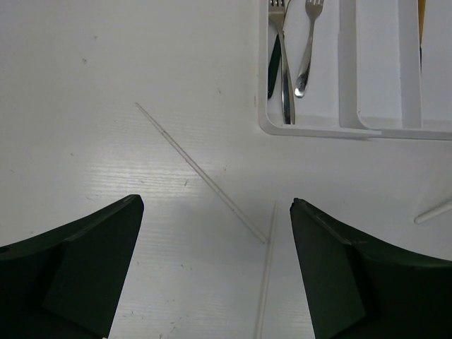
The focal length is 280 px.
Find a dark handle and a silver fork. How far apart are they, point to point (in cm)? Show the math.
Dark handle: pixel (273, 66), depth ~ 34.1 cm
Silver fork: pixel (278, 10), depth ~ 34.4 cm
Gap in the image plane ~ 7.3 cm
Depth gap = 34.4 - 34.1 = 0.3 cm
Distance = sqrt(gap in the image plane**2 + depth gap**2) = sqrt(7.3**2 + 0.3**2) = 7.3 cm
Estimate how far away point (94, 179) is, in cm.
33.1
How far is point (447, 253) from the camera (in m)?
0.35
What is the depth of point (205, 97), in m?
0.34
